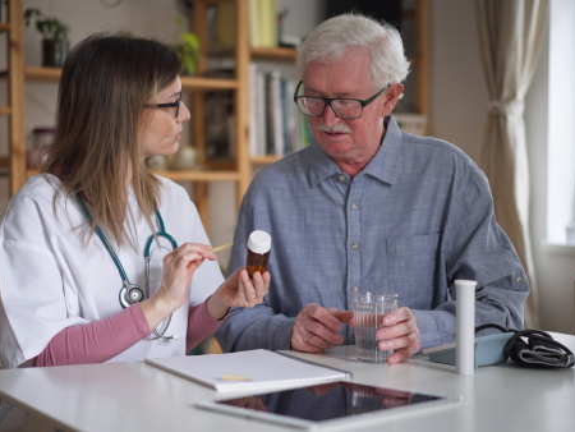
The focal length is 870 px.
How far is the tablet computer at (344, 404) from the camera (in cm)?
123.1
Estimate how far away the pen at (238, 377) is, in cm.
138.0
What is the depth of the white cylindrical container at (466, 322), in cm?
148.8
